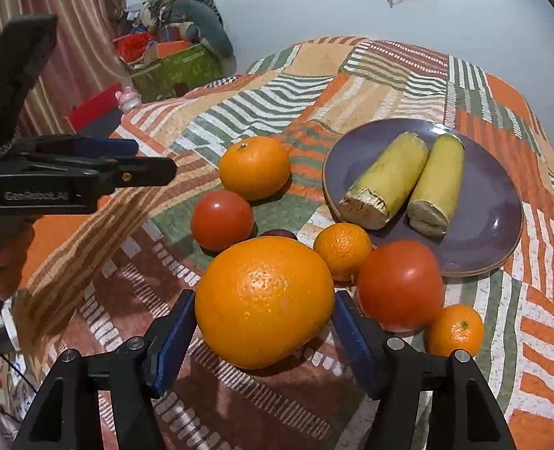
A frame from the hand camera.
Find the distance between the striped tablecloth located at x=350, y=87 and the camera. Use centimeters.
The camera is 34.5 centimeters from the striped tablecloth located at x=350, y=87.
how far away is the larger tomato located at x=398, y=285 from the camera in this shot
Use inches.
It's roughly 3.9 inches from the lens.
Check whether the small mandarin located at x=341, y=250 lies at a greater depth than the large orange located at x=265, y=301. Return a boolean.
True
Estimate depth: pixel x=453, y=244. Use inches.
Around 5.7 inches.
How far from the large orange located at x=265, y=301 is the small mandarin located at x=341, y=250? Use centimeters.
Looks like 6.1 centimeters.
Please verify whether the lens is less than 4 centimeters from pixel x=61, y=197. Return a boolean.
False
